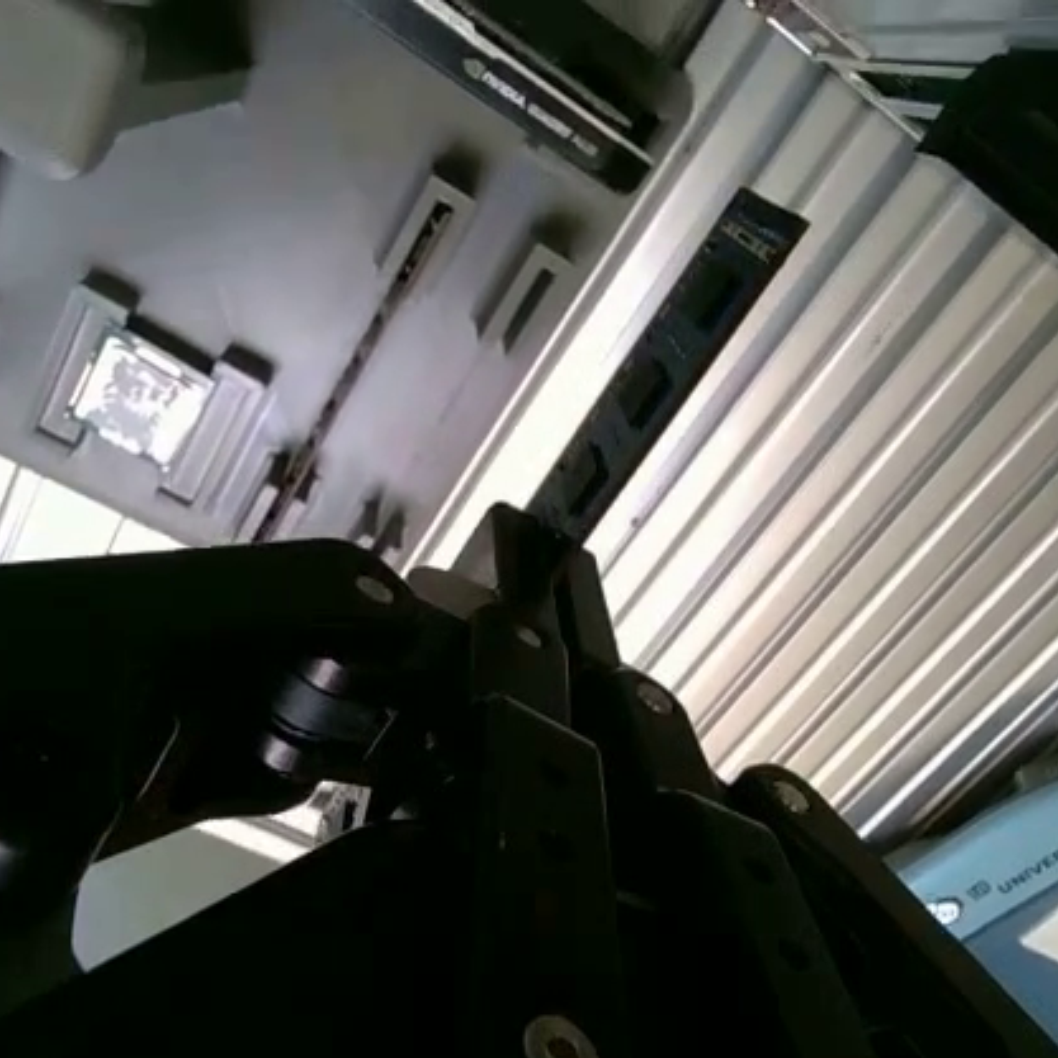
The ram is at a depth of 137 mm.
The length of the ram is about 54 mm.
